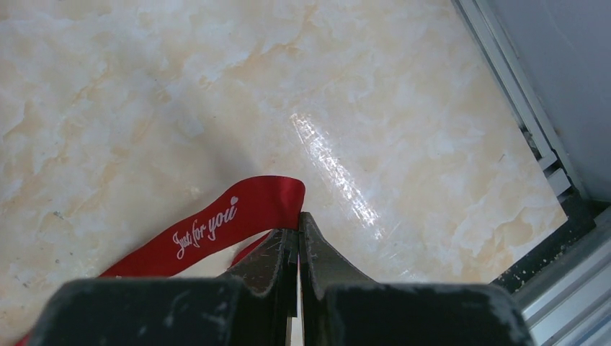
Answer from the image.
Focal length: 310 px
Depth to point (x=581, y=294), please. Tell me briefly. Around 28.0 cm.
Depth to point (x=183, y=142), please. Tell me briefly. Around 21.1 cm.
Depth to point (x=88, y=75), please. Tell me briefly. Around 19.7 cm.
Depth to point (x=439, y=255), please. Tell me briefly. Around 25.2 cm.
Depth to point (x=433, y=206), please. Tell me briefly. Around 24.6 cm.
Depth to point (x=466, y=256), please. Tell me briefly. Around 25.6 cm.
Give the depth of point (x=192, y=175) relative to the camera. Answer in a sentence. The depth is 21.5 cm.
